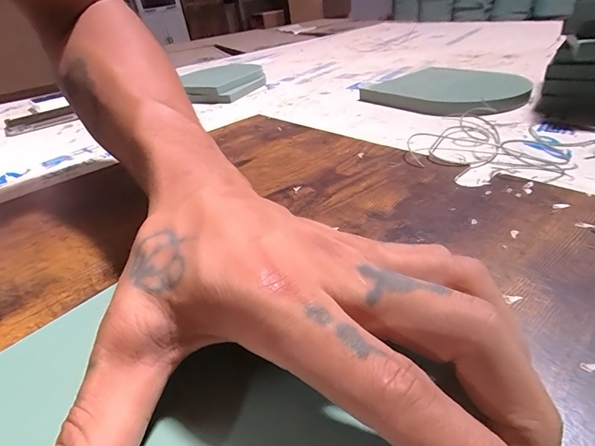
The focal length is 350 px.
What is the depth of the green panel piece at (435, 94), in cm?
43.0
